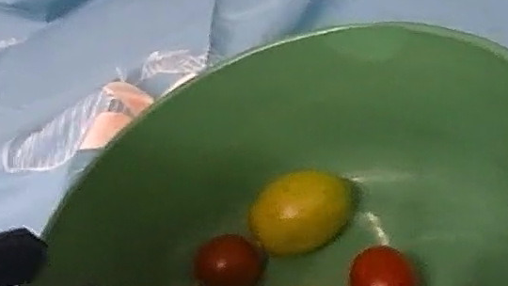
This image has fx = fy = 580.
Q1. With pixel rows counted downward from the top edge, which has the larger row number, the red tomato at <384, 278> or the yellow fruit at <300, 210>?
1: the red tomato
2: the yellow fruit
A1. 1: the red tomato

Q2. With the gripper at the image centre, which of its sides is less likely to bump the red tomato at <384, 278>, left or right?
1: right
2: left
A2. 2: left

Q3. Which should a helper touch first if told to work through the objects from right to left in this photo, the red tomato at <384, 278> or the yellow fruit at <300, 210>?
1: the yellow fruit
2: the red tomato
A3. 2: the red tomato

